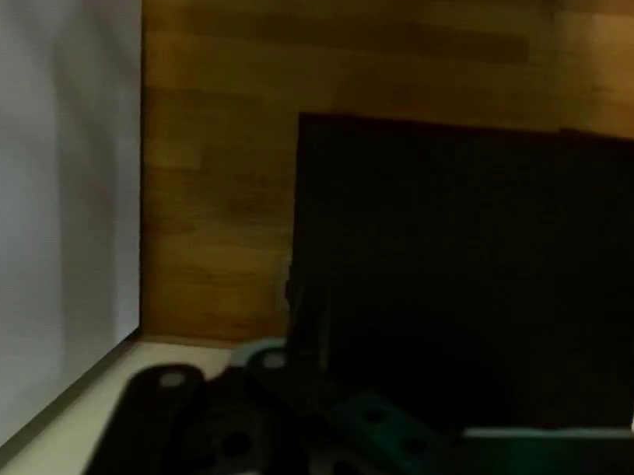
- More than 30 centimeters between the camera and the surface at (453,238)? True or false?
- True
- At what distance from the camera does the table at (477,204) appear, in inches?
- 31.1 inches
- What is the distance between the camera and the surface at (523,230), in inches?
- 31.1 inches
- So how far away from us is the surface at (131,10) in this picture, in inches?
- 47.8 inches
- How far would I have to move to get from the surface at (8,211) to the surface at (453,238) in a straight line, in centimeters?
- 68.6 centimeters
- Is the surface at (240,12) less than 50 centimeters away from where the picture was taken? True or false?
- False
